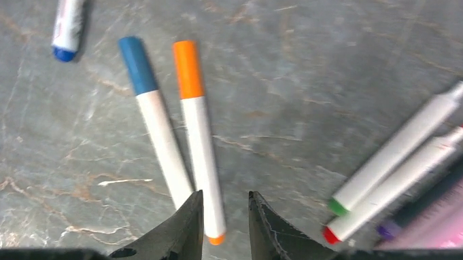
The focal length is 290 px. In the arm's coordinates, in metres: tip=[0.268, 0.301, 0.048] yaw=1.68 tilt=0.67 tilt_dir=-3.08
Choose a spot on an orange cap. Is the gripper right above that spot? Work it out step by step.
Orange cap: at (185, 53)
Spot straight below the gripper: (225, 177)
Error right in the picture ≈ -0.021 m
Error up in the picture ≈ 0.073 m
Picture right, in the arm's axes = (cos(yaw), sin(yaw)) = (cos(1.68), sin(1.68)) = (-0.109, 0.994)
Picture up, in the arm's axes = (-sin(yaw), cos(yaw)) = (-0.994, -0.109)
Move = error right × picture right + error up × picture up = -0.021 × (-0.109, 0.994) + 0.073 × (-0.994, -0.109) = (-0.070, -0.029) m
New position = tip + move = (0.268, 0.301) + (-0.070, -0.029) = (0.198, 0.272) m
Distance to move = √((-0.070)² + (-0.029)²) = 0.076 m
Lined up (within 0.02 m)? 0.076 ≥ 0.02, so no
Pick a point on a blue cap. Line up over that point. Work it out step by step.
Blue cap: at (132, 47)
Spot straight below the gripper: (225, 177)
Error right in the picture ≈ -0.050 m
Error up in the picture ≈ 0.076 m
Picture right, in the arm's axes = (cos(yaw), sin(yaw)) = (cos(1.68), sin(1.68)) = (-0.109, 0.994)
Picture up, in the arm's axes = (-sin(yaw), cos(yaw)) = (-0.994, -0.109)
Move = error right × picture right + error up × picture up = -0.050 × (-0.109, 0.994) + 0.076 × (-0.994, -0.109) = (-0.070, -0.058) m
New position = tip + move = (0.268, 0.301) + (-0.070, -0.058) = (0.198, 0.243) m
Distance to move = √((-0.070)² + (-0.058)²) = 0.091 m
Lined up before moving (within 0.02 m)? 0.091 ≥ 0.02, so no
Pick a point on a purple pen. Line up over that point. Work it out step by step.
Purple pen: at (390, 229)
Spot straight below the gripper: (225, 177)
Error right in the picture ≈ 0.108 m
Error up in the picture ≈ -0.035 m
Picture right, in the arm's axes = (cos(yaw), sin(yaw)) = (cos(1.68), sin(1.68)) = (-0.109, 0.994)
Picture up, in the arm's axes = (-sin(yaw), cos(yaw)) = (-0.994, -0.109)
Move = error right × picture right + error up × picture up = 0.108 × (-0.109, 0.994) + (-0.035) × (-0.994, -0.109) = (0.023, 0.111) m
New position = tip + move = (0.268, 0.301) + (0.023, 0.111) = (0.291, 0.412) m
Distance to move = √(0.023² + 0.111²) = 0.113 m
Lined up before moving (within 0.02 m)? 0.113 ≥ 0.02, so no
